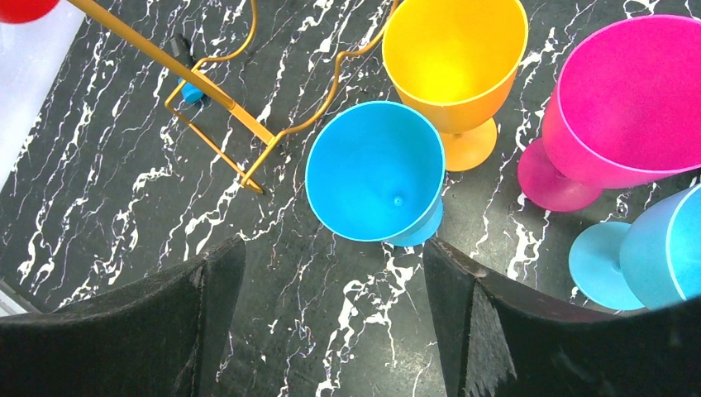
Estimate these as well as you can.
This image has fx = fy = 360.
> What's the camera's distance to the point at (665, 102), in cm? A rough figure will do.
21cm.
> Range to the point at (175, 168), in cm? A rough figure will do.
46cm.
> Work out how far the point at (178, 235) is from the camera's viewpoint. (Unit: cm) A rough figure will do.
44cm.
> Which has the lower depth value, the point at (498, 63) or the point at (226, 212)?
The point at (498, 63).
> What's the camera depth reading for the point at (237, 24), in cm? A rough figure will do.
47cm.
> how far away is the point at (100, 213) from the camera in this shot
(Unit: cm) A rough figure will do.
48cm.
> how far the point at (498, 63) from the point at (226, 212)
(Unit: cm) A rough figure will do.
33cm.
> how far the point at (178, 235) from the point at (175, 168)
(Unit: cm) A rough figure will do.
9cm.
